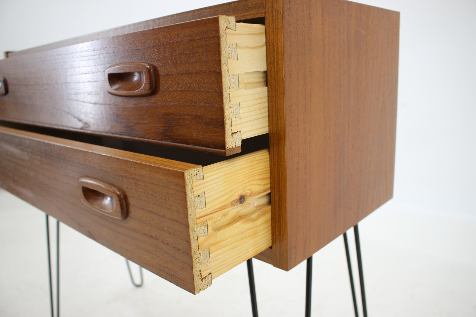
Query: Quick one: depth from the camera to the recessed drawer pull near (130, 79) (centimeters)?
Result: 80.6
